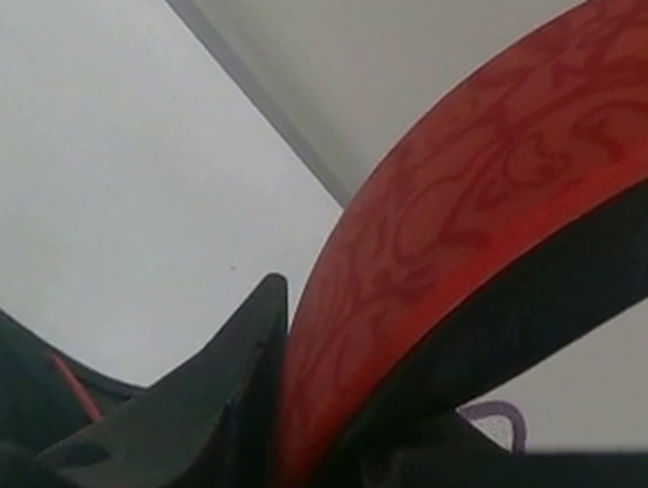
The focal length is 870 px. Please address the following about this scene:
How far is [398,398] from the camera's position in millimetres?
79

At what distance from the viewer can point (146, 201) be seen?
2.292 ft

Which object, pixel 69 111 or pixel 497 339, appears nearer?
pixel 497 339

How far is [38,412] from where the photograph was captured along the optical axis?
1.239 feet

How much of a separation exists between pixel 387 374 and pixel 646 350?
88.8 centimetres

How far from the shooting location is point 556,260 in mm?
72

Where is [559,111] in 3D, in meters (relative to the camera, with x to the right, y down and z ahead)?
(0.021, -0.012, 0.074)

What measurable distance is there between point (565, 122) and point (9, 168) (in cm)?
55.8

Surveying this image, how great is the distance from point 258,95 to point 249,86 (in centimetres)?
1.5

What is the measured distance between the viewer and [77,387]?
0.378 m

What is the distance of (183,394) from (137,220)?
2.016 feet

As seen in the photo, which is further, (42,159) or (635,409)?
(635,409)

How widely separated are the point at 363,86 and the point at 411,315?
2.484 feet

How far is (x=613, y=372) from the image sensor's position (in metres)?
0.902

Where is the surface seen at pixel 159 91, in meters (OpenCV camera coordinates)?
(-0.137, -0.128, 0.717)

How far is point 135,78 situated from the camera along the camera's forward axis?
69.3cm

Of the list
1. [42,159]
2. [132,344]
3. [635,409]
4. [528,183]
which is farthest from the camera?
[635,409]

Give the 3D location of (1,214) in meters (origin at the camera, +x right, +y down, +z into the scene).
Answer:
(-0.213, -0.020, 0.573)

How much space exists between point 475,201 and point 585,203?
0.010 m

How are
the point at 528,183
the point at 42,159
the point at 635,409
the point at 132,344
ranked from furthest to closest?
the point at 635,409 > the point at 132,344 > the point at 42,159 > the point at 528,183

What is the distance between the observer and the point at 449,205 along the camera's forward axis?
0.259 ft

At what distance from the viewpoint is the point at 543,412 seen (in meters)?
0.922

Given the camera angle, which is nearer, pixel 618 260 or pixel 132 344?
pixel 618 260
